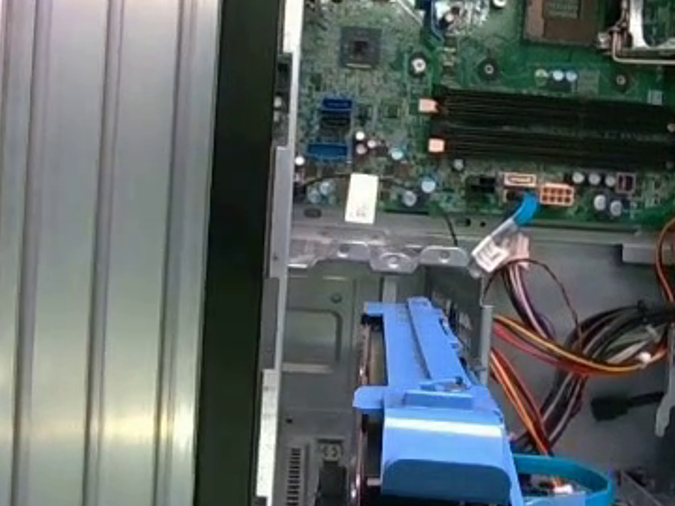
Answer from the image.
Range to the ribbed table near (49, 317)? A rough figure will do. 42 centimeters
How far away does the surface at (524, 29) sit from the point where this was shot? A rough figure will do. 40 centimeters
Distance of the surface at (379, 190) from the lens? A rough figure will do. 40 centimeters
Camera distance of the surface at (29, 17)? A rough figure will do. 41 centimeters
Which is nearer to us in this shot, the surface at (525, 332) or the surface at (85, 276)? the surface at (525, 332)
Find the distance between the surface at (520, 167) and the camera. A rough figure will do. 40 centimeters
